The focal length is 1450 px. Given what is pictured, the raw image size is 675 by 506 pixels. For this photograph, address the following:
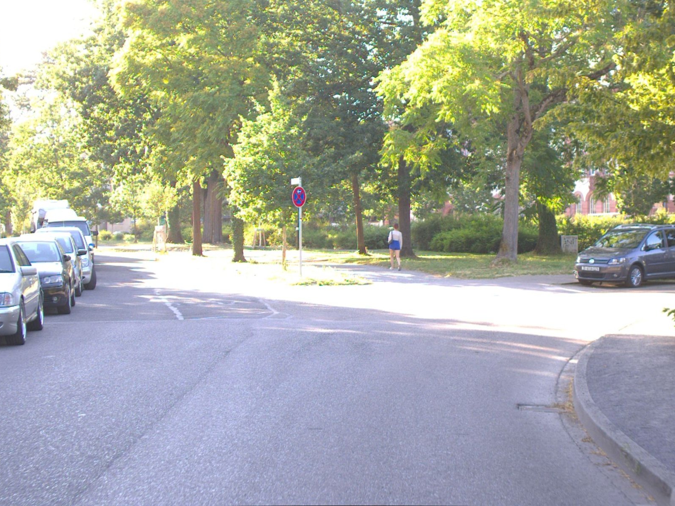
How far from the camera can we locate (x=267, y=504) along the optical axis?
26.8 ft

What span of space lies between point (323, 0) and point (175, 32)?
20.2 ft

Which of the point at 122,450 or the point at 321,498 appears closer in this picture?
the point at 321,498

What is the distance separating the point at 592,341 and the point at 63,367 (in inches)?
317

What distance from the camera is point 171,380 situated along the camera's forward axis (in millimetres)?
14568

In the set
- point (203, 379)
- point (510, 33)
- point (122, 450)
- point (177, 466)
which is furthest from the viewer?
point (510, 33)

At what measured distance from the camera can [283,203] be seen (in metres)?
47.9

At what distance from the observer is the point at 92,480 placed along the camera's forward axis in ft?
28.5

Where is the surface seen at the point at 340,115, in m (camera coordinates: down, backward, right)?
(-5.60, -59.34, 0.12)

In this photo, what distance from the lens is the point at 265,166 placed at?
48.4m

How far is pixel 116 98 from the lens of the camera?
70.0 meters

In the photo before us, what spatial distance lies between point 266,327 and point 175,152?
1753 inches

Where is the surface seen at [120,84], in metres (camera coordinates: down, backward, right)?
(-8.04, -69.23, -10.40)

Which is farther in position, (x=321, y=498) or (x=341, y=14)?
(x=341, y=14)

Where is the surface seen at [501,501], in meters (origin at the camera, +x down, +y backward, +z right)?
(1.46, -8.56, 0.97)

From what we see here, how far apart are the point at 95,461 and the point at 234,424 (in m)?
1.98

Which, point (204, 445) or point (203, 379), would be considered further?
point (203, 379)

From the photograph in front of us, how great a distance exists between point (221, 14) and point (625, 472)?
5172 cm

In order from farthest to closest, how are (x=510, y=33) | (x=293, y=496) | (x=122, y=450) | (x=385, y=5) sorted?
1. (x=385, y=5)
2. (x=510, y=33)
3. (x=122, y=450)
4. (x=293, y=496)

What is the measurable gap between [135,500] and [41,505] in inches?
20.3

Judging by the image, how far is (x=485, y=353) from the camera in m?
18.4

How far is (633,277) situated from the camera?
126 feet

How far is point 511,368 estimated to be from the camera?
16.7 m
